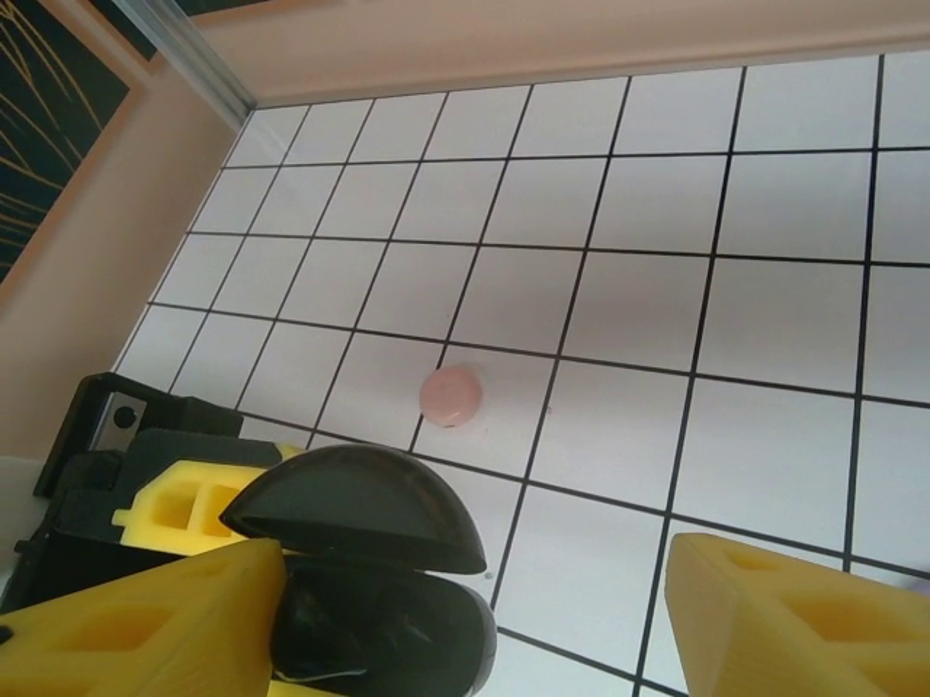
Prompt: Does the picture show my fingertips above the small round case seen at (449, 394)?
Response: no

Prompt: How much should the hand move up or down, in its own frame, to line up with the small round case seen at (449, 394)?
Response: 6.2 inches down

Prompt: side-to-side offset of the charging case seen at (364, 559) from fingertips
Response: 0.8 inches to the left

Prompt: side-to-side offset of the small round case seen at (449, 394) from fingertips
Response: 0.6 inches to the left

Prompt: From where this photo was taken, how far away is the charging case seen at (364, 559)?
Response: 3.8 inches

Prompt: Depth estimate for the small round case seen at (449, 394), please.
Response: 17.9 inches

